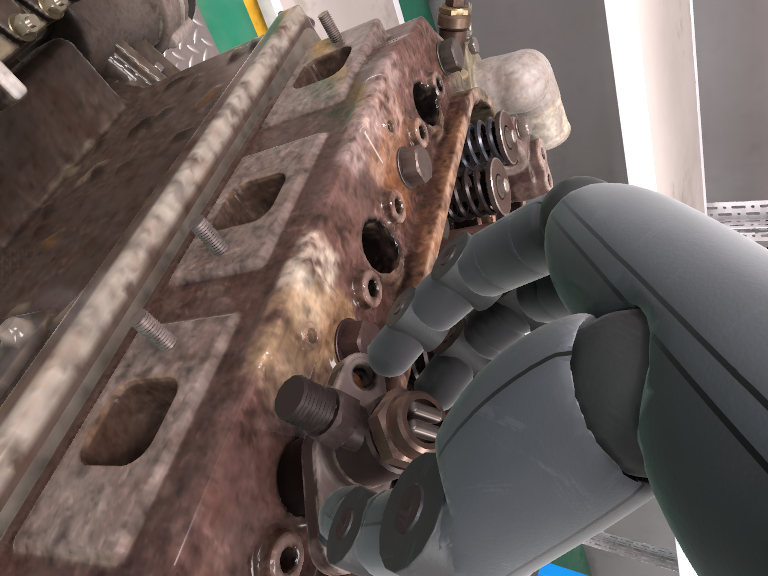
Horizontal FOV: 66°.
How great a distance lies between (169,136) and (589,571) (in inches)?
116.60

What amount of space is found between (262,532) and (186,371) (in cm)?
6.3

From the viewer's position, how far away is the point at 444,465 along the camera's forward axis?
0.099m

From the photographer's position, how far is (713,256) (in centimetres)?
8.3

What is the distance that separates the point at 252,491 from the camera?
0.194 meters

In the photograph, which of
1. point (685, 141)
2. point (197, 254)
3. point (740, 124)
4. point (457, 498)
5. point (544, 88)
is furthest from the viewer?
point (740, 124)

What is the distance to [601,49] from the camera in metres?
1.378

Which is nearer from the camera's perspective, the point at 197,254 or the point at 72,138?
the point at 197,254

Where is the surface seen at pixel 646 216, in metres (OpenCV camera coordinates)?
(0.044, -0.012, 0.100)

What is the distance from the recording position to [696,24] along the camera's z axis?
4.105 ft

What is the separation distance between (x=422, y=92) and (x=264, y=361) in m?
0.233

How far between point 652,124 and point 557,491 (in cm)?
90.5

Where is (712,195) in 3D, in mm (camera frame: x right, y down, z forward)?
(804, -226, 1446)

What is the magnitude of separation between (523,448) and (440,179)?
0.272m

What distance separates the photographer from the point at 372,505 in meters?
0.129

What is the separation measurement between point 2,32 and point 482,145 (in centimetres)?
29.9

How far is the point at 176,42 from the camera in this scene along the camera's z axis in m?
0.565

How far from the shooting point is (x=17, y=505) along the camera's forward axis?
0.214m

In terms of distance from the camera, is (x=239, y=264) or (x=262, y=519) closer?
(x=262, y=519)

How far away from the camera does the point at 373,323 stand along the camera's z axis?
251mm

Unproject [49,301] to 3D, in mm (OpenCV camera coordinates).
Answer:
(-169, 7, 298)

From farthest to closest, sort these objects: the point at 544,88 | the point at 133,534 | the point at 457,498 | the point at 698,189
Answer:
the point at 698,189, the point at 544,88, the point at 133,534, the point at 457,498

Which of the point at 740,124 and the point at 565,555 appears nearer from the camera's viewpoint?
the point at 740,124
